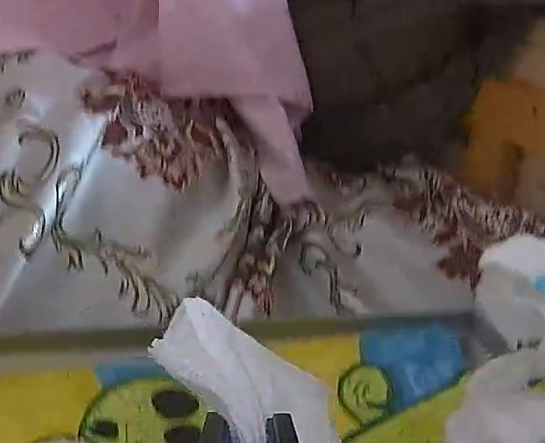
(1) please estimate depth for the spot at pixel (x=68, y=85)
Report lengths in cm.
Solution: I'd estimate 47.2 cm.
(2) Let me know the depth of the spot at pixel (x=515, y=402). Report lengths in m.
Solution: 0.181 m, roughly.
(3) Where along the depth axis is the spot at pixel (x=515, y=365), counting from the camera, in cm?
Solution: Around 18.9 cm.
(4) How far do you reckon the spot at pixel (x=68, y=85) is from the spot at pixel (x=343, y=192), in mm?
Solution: Around 260 mm, point to point.
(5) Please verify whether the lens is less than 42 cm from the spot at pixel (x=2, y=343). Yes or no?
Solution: yes
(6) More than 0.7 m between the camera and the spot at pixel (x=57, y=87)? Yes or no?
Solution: no
